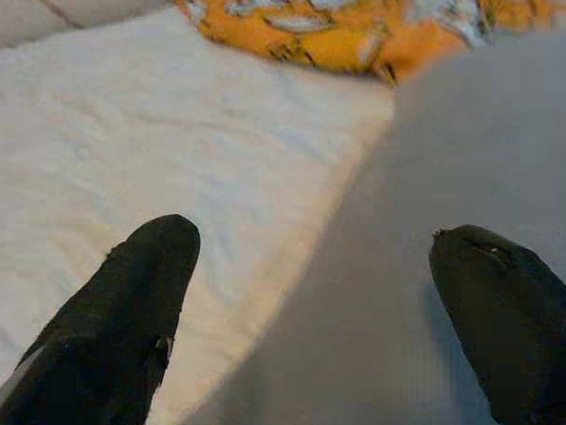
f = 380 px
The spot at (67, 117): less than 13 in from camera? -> no
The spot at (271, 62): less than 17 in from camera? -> no
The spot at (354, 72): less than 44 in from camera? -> yes
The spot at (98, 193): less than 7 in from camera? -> no
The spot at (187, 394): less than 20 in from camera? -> yes
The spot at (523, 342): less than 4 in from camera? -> yes
